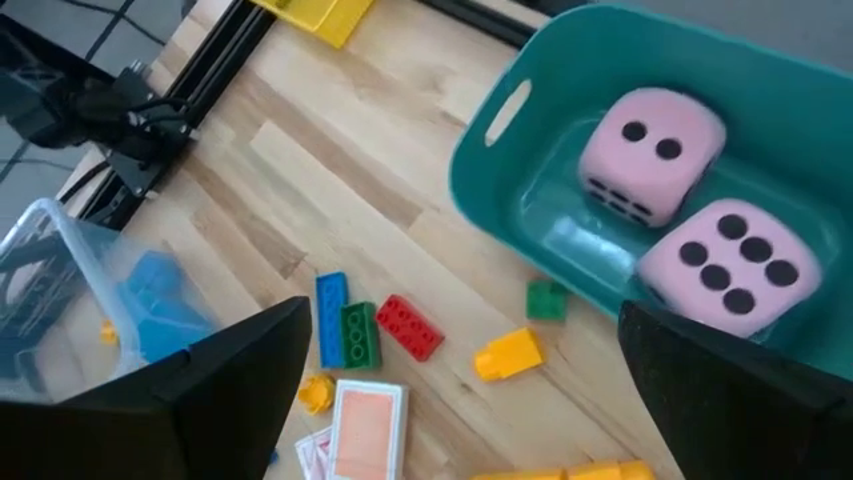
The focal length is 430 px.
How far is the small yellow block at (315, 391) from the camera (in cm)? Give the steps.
Actual span ≈ 3.8 cm
Edge pixels: (315, 375), (315, 414)
Apparent span = 414 - 375 = 39 px
Depth = focal length × actual span / apparent span = 430 × 3.8 / 39 = 41.9 cm
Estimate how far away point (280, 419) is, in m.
0.090
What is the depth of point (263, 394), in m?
0.082
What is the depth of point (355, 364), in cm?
42.9
